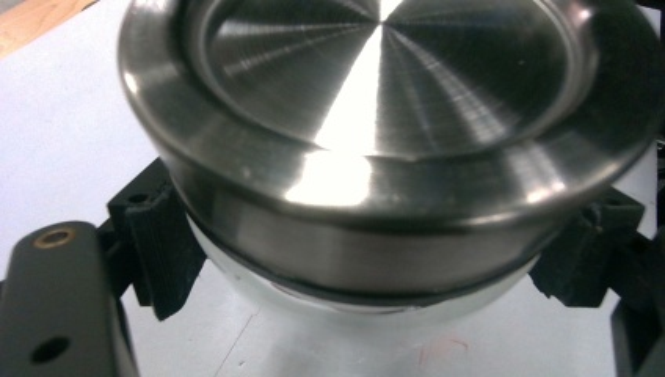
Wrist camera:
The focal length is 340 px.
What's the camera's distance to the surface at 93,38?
31.0 centimetres
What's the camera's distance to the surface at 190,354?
17.5 centimetres
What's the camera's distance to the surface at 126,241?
7.6 centimetres
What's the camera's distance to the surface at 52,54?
29.6 centimetres
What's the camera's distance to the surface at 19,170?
23.1 centimetres
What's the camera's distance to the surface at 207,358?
17.4 centimetres
